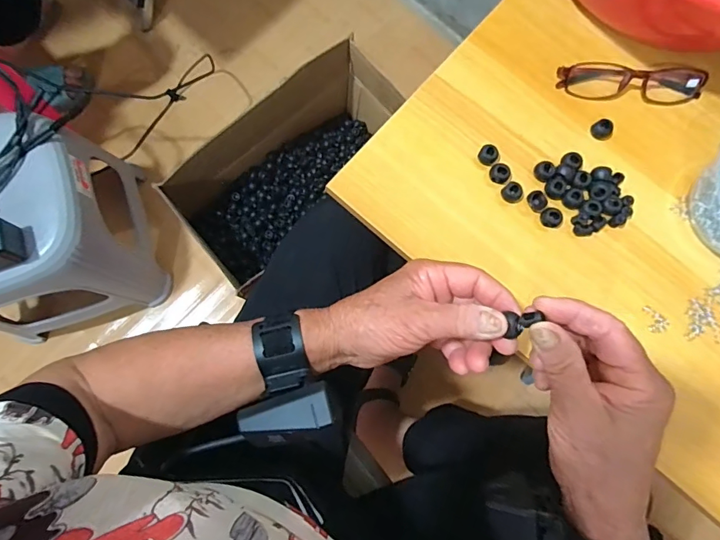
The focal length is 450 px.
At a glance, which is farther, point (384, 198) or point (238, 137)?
point (238, 137)

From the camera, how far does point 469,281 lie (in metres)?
0.319

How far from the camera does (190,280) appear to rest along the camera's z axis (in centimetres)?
85.6

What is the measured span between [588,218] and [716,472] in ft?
0.734

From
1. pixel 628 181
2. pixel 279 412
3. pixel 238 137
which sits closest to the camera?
pixel 279 412

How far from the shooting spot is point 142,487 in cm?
25.5

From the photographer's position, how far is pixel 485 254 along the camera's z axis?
1.369ft

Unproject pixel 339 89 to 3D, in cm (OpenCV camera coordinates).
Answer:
(-3.8, -30.5, 74.5)

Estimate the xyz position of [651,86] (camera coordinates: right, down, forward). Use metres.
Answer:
(0.275, -0.177, 0.453)

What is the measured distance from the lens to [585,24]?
0.453 meters

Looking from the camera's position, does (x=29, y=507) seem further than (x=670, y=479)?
No

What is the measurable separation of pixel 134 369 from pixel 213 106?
30.49 inches

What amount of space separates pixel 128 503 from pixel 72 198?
19.66 inches

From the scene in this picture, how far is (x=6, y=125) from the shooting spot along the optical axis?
1.784 ft

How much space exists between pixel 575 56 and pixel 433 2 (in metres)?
0.670

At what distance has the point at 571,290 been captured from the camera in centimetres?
41.0

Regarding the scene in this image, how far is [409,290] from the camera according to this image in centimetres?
31.3

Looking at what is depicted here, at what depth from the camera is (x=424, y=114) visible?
424 mm

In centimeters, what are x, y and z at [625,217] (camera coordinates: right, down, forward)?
(23.0, -4.7, 41.7)

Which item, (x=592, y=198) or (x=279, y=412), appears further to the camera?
(x=592, y=198)

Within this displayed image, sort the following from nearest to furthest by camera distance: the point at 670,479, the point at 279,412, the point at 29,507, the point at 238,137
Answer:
the point at 29,507 < the point at 279,412 < the point at 670,479 < the point at 238,137

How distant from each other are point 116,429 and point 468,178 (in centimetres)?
35.4

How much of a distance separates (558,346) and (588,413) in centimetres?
3.9
